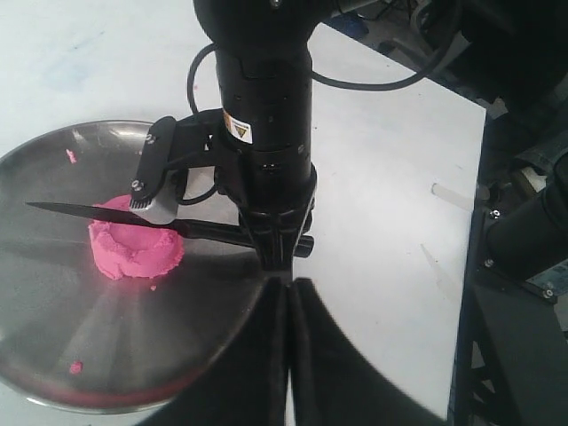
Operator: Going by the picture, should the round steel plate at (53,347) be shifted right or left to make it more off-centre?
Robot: left
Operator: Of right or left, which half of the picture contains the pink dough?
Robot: left
